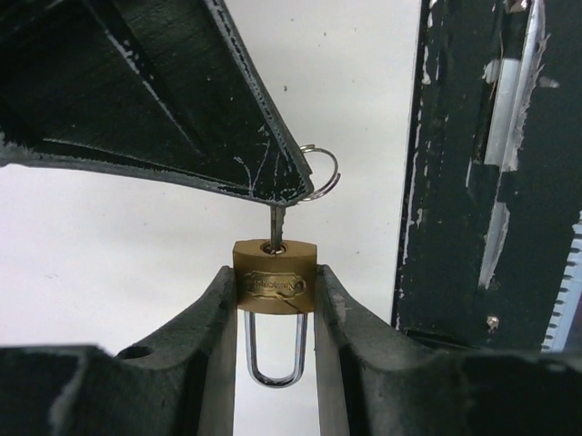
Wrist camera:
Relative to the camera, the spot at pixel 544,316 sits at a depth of 12 in.
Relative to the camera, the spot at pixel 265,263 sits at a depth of 5 in.
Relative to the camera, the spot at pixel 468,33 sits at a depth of 10 in.
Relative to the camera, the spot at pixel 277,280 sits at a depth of 5 in.
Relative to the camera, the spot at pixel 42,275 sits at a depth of 21 in.
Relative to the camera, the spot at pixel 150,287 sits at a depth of 18 in.
